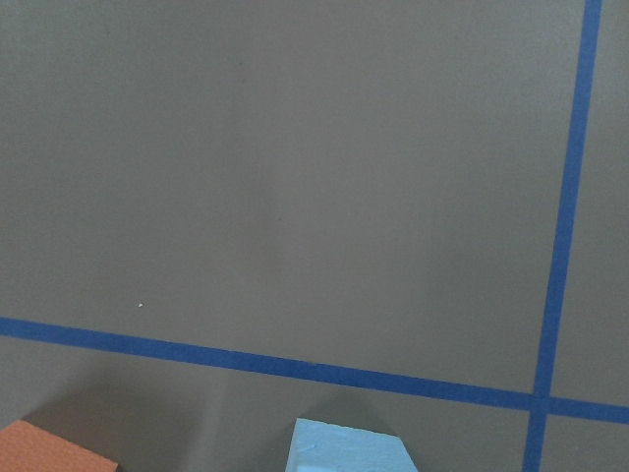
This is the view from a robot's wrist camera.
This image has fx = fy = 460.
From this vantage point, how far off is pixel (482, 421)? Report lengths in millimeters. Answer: approximately 260 millimeters
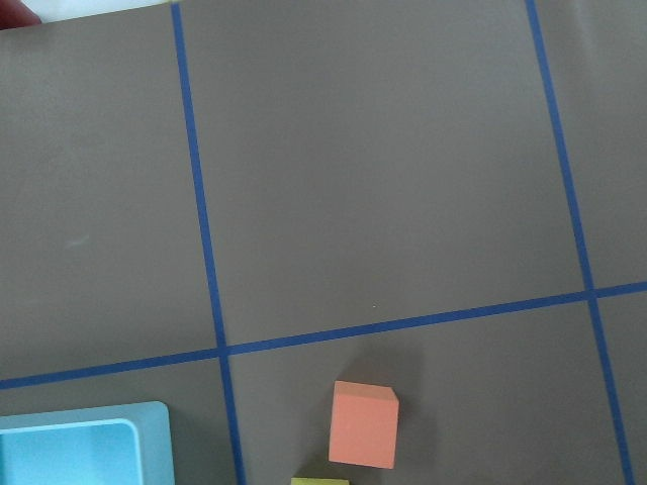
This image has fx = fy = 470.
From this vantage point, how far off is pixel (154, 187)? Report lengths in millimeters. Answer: approximately 516 millimeters
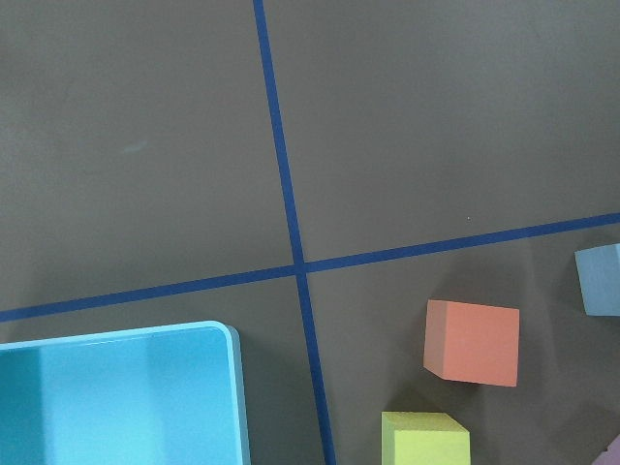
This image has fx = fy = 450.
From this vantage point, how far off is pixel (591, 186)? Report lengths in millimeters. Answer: approximately 445 millimeters
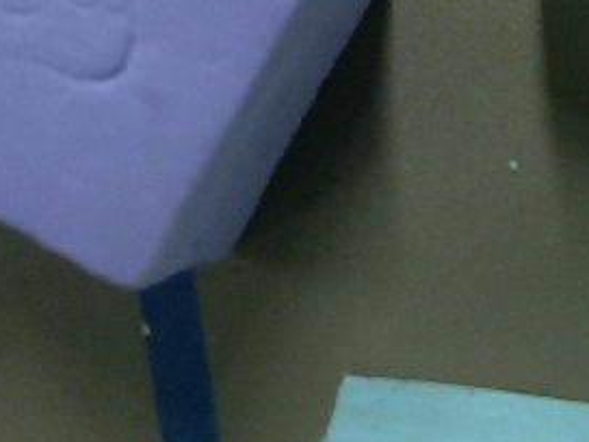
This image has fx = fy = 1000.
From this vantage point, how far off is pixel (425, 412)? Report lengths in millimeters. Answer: approximately 151 millimeters
